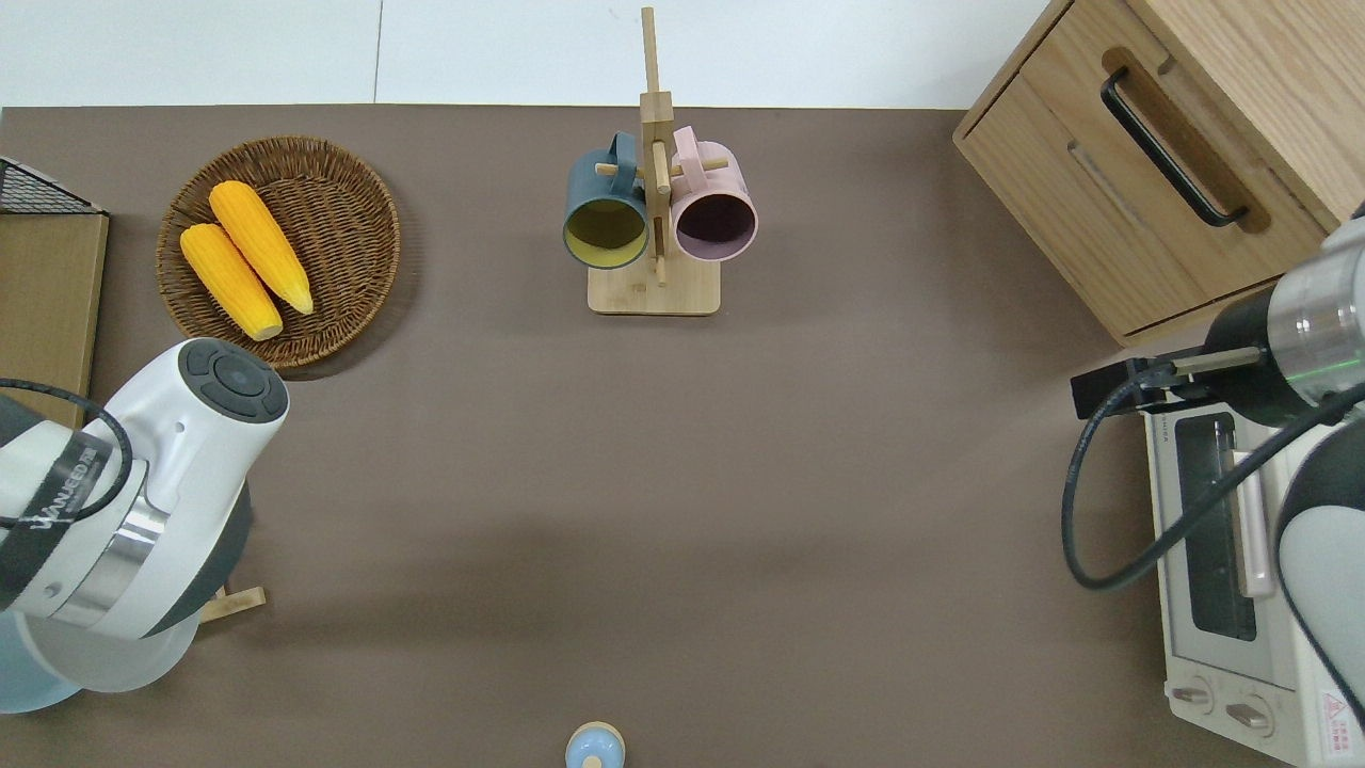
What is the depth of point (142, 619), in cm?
40.8
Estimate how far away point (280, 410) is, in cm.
47.6
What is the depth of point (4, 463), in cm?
36.7
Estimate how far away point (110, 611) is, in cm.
39.9
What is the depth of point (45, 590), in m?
0.381
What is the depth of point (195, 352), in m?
0.449
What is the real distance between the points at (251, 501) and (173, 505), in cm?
6.2
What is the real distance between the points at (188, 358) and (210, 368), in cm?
1.3
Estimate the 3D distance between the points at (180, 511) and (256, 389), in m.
0.085
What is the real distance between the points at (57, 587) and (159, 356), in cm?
14.0
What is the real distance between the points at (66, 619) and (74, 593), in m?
0.023
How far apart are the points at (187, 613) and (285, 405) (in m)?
0.133
